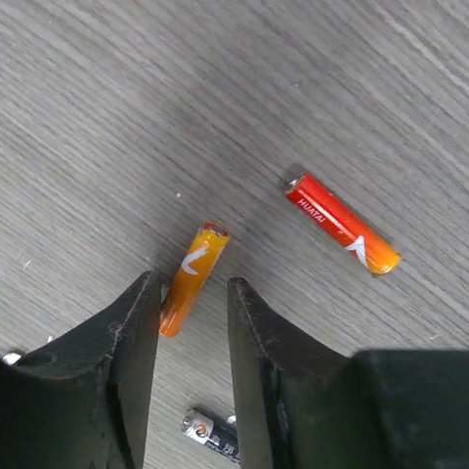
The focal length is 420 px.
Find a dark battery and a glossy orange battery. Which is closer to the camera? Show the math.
Dark battery: at (208, 430), depth ≈ 16.7 cm
Glossy orange battery: at (309, 194), depth ≈ 13.0 cm
Compare the depths: 13.0 < 16.7
Closer: glossy orange battery
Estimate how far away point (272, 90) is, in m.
0.129
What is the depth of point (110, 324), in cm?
9.5
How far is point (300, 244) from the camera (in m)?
0.146
